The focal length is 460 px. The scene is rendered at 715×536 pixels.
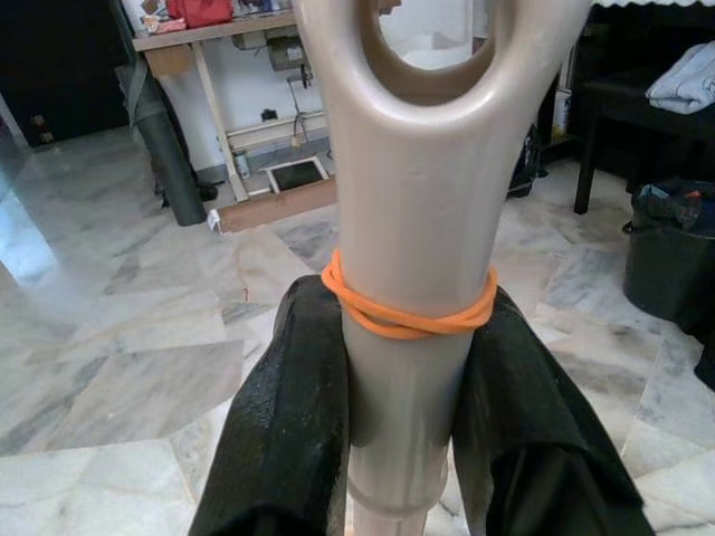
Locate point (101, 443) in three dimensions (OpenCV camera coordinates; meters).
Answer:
(-0.596, 0.409, 1.038)

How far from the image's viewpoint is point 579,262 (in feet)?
4.465

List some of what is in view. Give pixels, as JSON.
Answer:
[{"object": "orange rubber band", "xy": [408, 318]}]

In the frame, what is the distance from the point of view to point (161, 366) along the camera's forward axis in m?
1.219

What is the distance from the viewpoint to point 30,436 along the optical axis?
1.079 m

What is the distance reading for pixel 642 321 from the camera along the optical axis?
1144 millimetres

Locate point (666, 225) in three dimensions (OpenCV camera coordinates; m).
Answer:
(0.690, -0.092, 1.028)

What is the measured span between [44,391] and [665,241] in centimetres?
158.6

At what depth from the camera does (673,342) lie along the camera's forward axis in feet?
3.531

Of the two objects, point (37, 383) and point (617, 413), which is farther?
point (37, 383)

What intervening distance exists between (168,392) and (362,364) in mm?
1215

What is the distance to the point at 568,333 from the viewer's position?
113.9 centimetres

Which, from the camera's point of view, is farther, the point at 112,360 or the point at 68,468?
the point at 112,360

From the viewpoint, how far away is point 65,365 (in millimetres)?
1271

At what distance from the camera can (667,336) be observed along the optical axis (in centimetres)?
109.1

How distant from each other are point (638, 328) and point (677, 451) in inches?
12.96

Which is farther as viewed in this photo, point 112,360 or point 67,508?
point 112,360

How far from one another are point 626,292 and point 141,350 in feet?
4.405
